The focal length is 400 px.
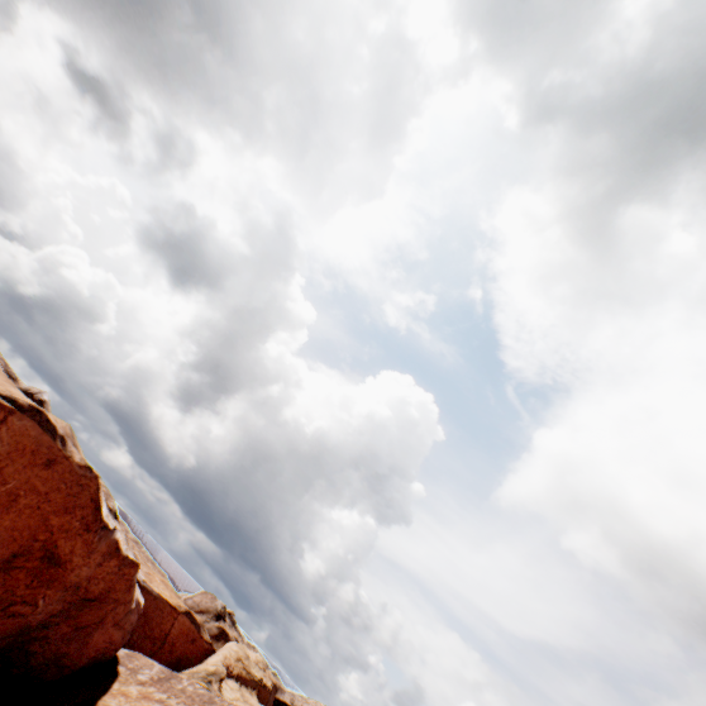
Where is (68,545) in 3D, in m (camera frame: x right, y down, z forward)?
(-11.40, 7.68, 16.34)

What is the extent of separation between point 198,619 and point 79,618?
20.6 meters

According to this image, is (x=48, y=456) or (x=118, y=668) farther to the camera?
(x=118, y=668)

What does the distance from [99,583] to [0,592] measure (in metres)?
5.12

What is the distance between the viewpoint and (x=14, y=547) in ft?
47.2

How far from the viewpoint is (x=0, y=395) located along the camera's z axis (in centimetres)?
1219

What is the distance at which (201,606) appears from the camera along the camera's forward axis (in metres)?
53.5

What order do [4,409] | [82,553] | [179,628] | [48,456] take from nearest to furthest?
[4,409], [48,456], [82,553], [179,628]

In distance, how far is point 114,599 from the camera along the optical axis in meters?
21.9

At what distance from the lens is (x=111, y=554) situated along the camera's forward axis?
767 inches

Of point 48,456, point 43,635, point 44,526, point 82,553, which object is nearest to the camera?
point 48,456

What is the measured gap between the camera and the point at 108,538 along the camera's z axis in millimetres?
18509

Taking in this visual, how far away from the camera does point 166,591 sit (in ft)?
126

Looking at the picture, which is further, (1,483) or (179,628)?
(179,628)

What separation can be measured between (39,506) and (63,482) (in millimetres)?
979

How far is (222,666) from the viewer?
115ft

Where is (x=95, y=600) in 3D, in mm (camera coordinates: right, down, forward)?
(-12884, 12285, 20490)

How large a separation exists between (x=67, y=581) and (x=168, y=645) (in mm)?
23254

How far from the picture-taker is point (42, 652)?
65.6 feet

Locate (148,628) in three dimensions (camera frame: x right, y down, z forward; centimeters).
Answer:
(-1679, 2244, 3377)

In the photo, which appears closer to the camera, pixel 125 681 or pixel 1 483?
pixel 1 483

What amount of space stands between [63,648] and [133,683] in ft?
15.5

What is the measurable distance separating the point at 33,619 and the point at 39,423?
1065cm
